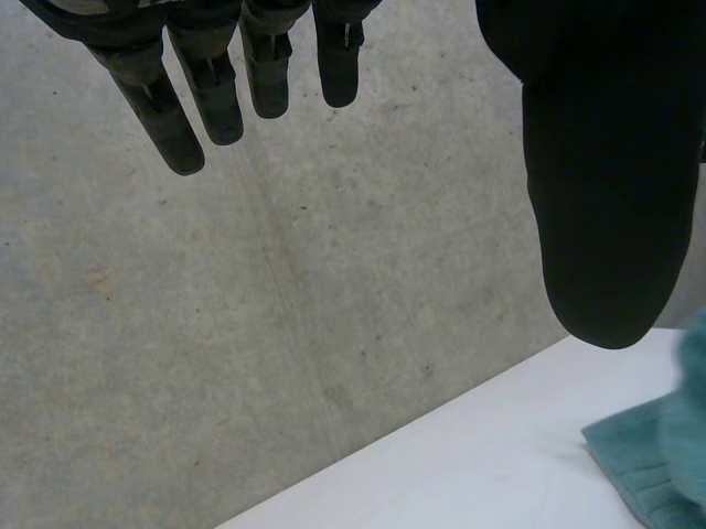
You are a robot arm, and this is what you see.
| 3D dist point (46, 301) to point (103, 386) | 13.8cm |
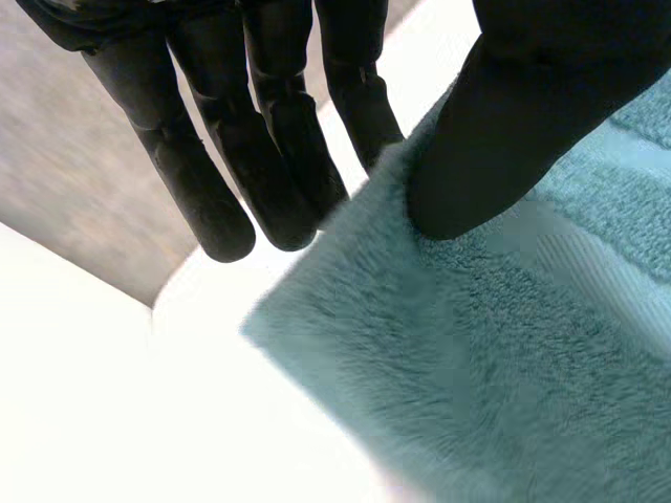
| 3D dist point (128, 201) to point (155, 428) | 32.8cm |
